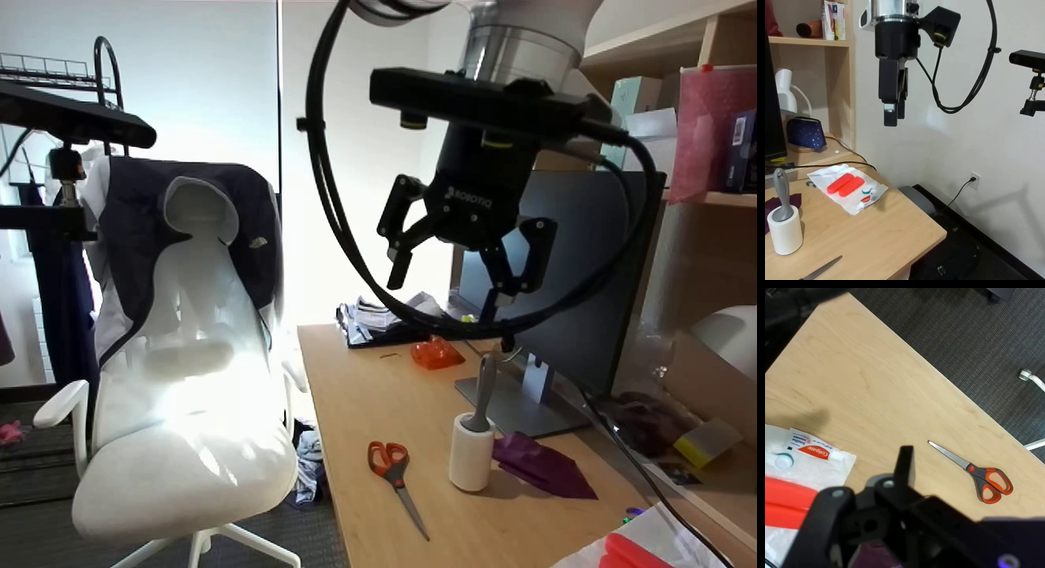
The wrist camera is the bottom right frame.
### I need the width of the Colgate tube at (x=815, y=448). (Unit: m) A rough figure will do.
0.03

